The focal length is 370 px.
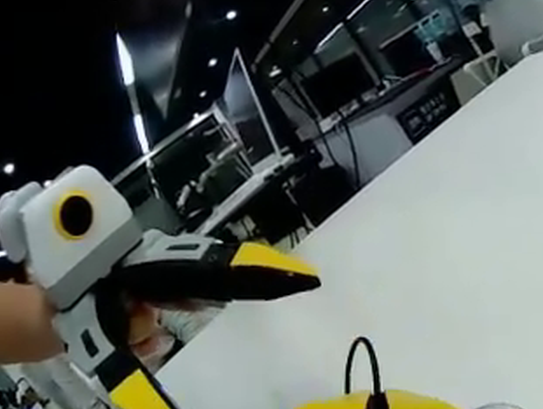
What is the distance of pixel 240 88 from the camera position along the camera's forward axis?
0.796 metres

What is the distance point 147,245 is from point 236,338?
234 mm

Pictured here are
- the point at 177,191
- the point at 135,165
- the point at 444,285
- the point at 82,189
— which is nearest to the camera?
the point at 82,189

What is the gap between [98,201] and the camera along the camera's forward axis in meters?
0.209

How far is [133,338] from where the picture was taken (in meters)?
0.246

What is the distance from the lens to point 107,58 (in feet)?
11.335

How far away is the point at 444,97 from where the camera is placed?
6.652 ft

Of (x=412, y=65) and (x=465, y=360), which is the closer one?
(x=465, y=360)

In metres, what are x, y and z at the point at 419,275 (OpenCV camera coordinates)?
(0.121, 0.059, 0.284)

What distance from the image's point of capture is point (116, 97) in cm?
408.4

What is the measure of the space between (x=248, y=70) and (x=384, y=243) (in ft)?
1.519

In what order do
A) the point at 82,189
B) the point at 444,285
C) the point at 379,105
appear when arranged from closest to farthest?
the point at 82,189 → the point at 444,285 → the point at 379,105

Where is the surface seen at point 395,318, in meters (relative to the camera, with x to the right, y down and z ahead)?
(0.090, 0.086, 0.254)

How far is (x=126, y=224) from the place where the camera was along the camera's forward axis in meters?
0.226

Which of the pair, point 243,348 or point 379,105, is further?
point 379,105

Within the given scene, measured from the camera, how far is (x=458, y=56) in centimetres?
206.8

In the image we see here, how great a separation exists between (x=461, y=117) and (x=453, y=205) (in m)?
0.393

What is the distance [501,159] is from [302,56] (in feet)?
15.791

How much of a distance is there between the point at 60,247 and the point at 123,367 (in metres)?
0.079

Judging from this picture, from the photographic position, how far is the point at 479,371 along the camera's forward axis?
15.8cm

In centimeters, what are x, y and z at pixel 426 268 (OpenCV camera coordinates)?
(12.8, 5.4, 28.6)

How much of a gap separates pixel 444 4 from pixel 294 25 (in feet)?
9.536
